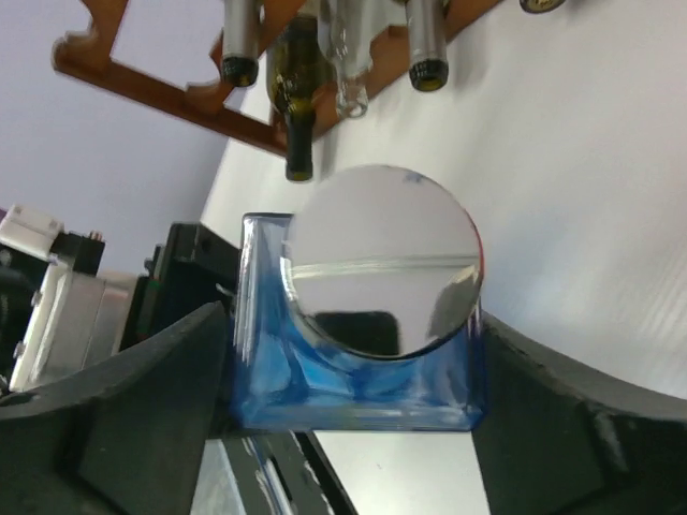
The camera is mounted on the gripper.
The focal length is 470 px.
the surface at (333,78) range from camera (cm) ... 46
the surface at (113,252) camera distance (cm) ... 87
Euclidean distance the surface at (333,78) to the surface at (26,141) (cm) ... 58
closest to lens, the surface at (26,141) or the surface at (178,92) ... surface at (178,92)
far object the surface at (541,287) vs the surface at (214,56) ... surface at (214,56)
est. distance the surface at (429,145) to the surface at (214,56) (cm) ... 21
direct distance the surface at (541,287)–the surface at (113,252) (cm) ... 82
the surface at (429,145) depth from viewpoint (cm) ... 37
